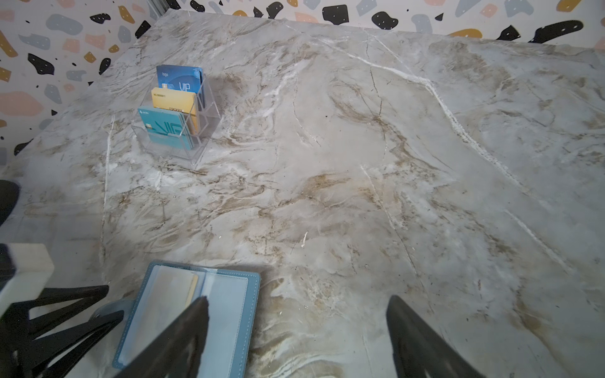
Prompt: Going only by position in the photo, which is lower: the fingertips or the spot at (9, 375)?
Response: the spot at (9, 375)

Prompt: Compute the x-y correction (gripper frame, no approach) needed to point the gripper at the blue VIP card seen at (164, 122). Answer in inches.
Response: left by 8.1 and up by 1.1

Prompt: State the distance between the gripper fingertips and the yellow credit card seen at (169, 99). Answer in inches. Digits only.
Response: 13.9

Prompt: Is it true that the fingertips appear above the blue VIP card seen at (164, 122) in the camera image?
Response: no

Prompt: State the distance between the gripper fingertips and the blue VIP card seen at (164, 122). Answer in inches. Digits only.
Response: 13.2

